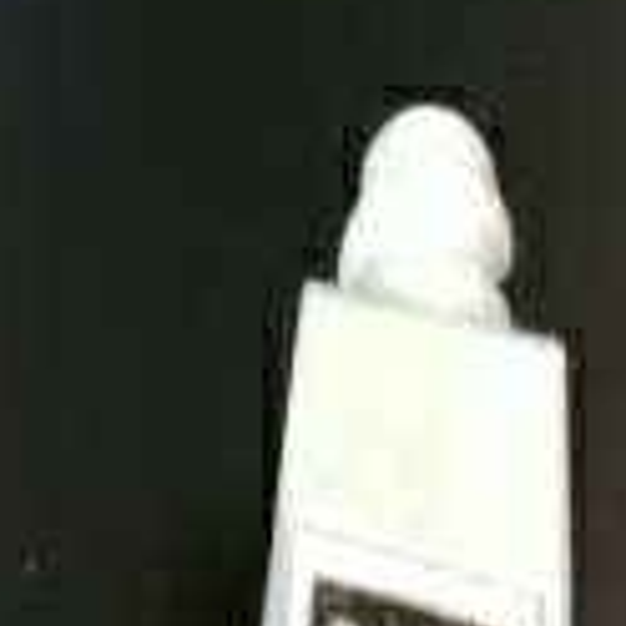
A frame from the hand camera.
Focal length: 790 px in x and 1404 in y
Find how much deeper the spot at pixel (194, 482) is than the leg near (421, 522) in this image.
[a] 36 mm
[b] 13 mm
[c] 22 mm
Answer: a
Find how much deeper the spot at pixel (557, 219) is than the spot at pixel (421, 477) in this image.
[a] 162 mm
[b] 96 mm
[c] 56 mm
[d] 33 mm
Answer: c
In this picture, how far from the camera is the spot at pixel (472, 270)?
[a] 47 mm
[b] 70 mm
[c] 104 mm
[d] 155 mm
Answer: c
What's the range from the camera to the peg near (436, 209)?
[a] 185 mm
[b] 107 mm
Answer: b
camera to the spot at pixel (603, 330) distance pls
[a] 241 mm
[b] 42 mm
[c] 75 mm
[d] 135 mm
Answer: d
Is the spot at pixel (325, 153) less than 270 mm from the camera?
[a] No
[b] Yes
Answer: b
